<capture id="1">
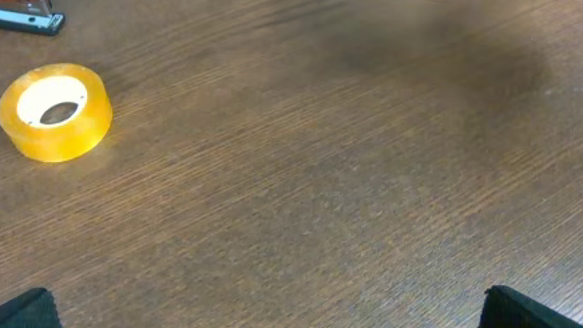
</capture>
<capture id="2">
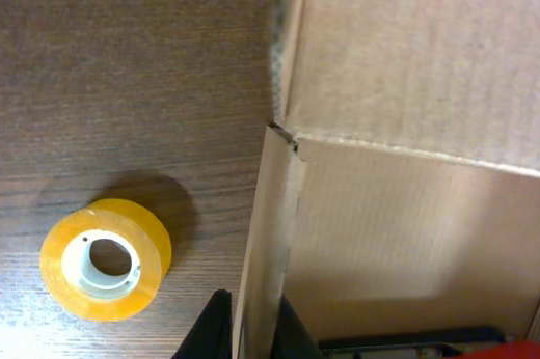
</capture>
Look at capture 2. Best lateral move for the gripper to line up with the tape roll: left.
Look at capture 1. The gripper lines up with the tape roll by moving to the left.
